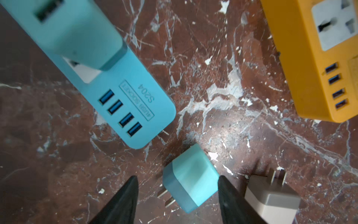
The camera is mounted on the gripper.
### How far to the left or right of where the gripper is pointing is the loose teal plug located at (x=191, y=178), in cm? Tell me briefly.
I'd say 1.2 cm to the right.

### How far is it, along the gripper's heading, from the fingertips to the loose teal plug located at (x=191, y=178), in cm? Tell me briefly.
1.5 cm in the pointing direction.

